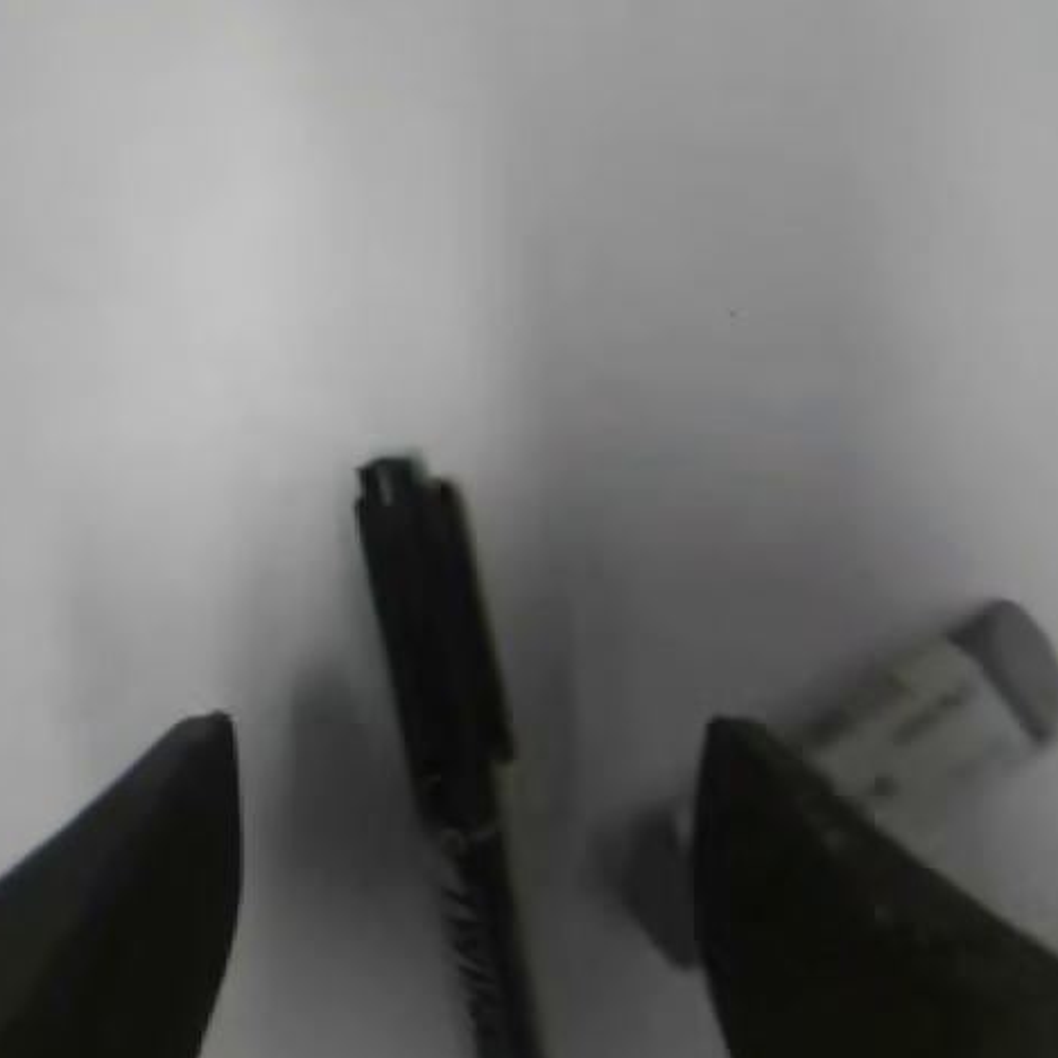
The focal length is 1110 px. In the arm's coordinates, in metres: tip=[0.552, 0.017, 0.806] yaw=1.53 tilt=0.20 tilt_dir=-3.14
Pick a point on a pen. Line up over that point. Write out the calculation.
Pen: at (448, 744)
Where the gripper would land: (464, 728)
Error right in the picture ≈ -0.002 m
Error up in the picture ≈ -0.003 m
Picture right, in the arm's axes = (cos(yaw), sin(yaw)) = (cos(1.53), sin(1.53)) = (0.041, 0.999)
Picture up, in the arm's axes = (-sin(yaw), cos(yaw)) = (-0.999, 0.041)
Move = error right × picture right + error up × picture up = -0.002 × (0.041, 0.999) + (-0.003) × (-0.999, 0.041) = (0.003, -0.002) m
Target = tip + move = (0.552, 0.017) + (0.003, -0.002) = (0.555, 0.015) m
Length of the move = √(0.003² + (-0.002)²) = 0.004 m
Lined up before moving (within 0.02 m)? 0.004 < 0.02, so yes
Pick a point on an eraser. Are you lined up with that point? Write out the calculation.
Eraser: at (930, 706)
Where the gripper would land: (464, 728)
Error right in the picture ≈ 0.063 m
Error up in the picture ≈ 0.003 m
Picture right, in the arm's axes = (cos(yaw), sin(yaw)) = (cos(1.53), sin(1.53)) = (0.041, 0.999)
Picture up, in the arm's axes = (-sin(yaw), cos(yaw)) = (-0.999, 0.041)
Move = error right × picture right + error up × picture up = 0.063 × (0.041, 0.999) + 0.003 × (-0.999, 0.041) = (0.000, 0.063) m
Target = tip + move = (0.552, 0.017) + (0.000, 0.063) = (0.552, 0.080) m
Length of the move = √(0.000² + 0.063²) = 0.063 m
Lined up (within 0.02 m)? 0.063 ≥ 0.02, so no
